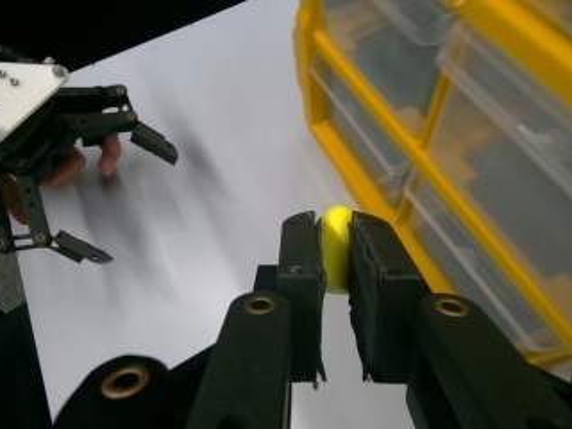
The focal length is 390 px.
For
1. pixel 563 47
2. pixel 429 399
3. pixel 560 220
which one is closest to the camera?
pixel 429 399

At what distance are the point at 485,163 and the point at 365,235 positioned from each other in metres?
0.118

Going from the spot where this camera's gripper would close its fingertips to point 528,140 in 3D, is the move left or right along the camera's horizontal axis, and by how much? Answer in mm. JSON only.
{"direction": "right", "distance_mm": 72}

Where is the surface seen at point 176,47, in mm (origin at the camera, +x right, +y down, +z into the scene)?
(-131, -200, 465)

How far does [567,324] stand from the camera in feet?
0.547

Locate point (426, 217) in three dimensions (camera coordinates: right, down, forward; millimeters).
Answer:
(84, 2, 229)

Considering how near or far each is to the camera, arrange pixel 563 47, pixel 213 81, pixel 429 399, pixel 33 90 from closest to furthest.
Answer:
pixel 429 399
pixel 563 47
pixel 33 90
pixel 213 81

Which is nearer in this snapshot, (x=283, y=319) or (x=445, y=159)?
(x=283, y=319)

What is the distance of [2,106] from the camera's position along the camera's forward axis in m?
0.225

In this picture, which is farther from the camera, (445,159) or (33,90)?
(33,90)

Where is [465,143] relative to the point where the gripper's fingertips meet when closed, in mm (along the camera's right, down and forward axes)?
(73, -39, 67)

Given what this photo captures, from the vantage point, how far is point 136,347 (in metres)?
0.306

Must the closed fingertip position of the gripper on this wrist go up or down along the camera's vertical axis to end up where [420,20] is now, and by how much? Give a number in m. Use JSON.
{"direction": "up", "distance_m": 0.087}

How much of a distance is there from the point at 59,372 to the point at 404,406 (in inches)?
10.24

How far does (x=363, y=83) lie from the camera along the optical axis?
245 millimetres

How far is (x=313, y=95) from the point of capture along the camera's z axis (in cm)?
32.5

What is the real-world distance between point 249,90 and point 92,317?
0.878ft

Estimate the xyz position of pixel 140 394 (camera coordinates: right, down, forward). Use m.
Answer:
(-0.019, 0.024, 0.051)

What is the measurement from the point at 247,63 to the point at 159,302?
0.277m

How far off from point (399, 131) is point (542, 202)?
0.304ft

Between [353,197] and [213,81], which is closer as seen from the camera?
[353,197]

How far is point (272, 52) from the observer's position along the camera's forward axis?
44.2 cm

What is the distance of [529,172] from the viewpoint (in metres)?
0.151

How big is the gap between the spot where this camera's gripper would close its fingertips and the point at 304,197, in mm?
239

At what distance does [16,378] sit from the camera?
1.176 ft

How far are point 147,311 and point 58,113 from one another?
165 mm

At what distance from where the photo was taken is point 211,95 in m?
0.422
